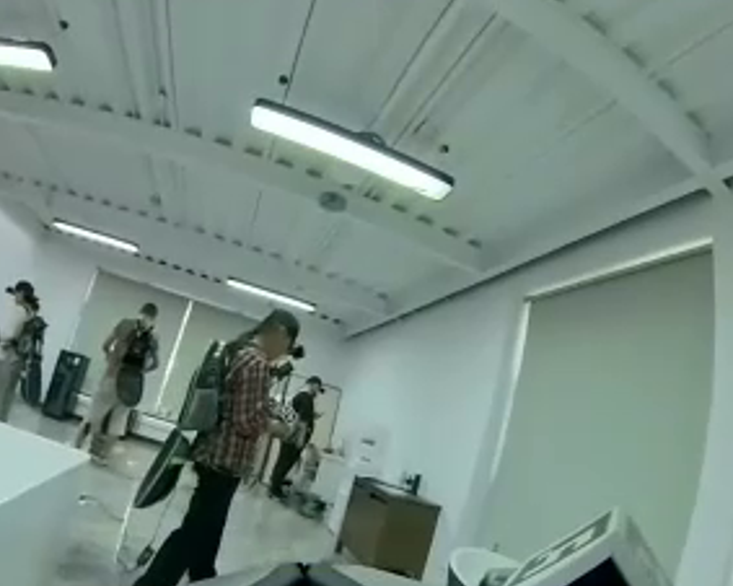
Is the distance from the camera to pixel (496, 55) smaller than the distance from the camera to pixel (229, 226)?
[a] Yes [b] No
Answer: a
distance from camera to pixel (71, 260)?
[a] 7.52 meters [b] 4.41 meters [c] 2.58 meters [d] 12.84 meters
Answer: b
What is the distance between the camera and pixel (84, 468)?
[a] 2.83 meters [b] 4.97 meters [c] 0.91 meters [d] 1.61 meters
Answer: d
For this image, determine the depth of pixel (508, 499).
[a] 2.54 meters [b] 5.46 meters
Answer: a
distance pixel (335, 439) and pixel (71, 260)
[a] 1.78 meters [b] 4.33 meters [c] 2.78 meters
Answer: b
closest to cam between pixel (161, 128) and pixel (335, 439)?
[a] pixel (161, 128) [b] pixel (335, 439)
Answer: a
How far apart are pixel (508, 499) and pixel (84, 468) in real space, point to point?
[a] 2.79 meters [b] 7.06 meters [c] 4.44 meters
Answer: a
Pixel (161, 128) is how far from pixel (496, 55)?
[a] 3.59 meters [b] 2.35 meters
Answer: b
